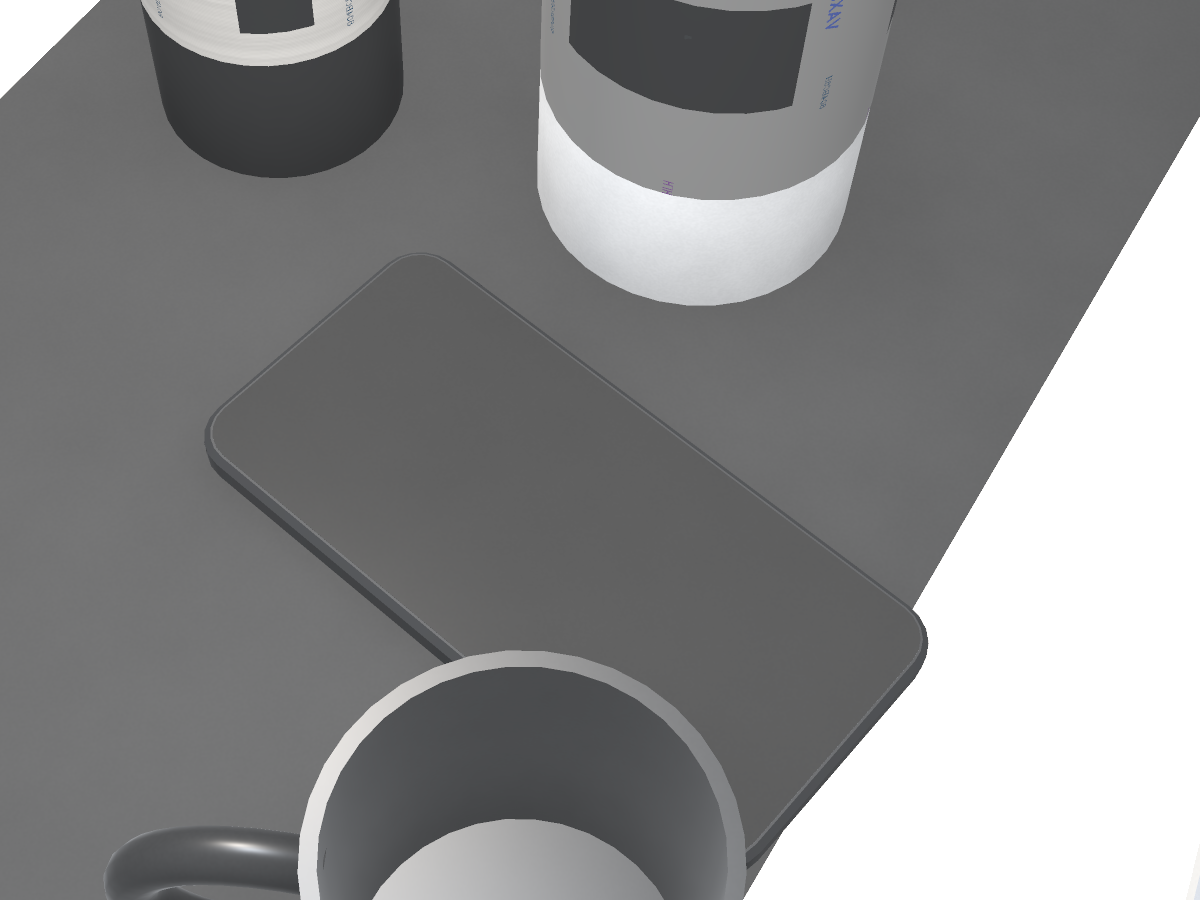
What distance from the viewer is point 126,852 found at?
33.5 centimetres

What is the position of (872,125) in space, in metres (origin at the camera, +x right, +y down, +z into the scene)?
(0.068, -0.081, 0.501)

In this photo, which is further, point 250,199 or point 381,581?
point 250,199

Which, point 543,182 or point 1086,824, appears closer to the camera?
point 1086,824

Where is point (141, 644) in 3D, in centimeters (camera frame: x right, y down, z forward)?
(-9.6, 4.1, 41.9)

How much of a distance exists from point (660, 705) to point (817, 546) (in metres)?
0.104

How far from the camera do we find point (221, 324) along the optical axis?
0.461 metres

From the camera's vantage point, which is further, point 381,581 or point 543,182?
point 543,182

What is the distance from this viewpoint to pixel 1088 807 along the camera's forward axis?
1.347 ft

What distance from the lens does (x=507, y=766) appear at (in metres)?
0.375

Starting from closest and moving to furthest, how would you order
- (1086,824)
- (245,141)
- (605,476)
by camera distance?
(1086,824)
(605,476)
(245,141)

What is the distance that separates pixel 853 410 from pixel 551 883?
0.133 m

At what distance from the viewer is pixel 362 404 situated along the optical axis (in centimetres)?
44.2

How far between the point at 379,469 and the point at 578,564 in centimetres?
4.9

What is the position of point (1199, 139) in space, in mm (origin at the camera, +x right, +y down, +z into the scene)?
(151, -78, 504)

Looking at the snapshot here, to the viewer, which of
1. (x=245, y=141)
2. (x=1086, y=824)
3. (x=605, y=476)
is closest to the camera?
(x=1086, y=824)

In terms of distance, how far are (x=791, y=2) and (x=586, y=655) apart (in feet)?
0.451

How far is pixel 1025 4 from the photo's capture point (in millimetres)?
525

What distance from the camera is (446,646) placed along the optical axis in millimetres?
414

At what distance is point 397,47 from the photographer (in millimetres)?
481

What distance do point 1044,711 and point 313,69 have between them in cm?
21.5

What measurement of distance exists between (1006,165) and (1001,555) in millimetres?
110

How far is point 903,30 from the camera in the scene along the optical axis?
0.518m
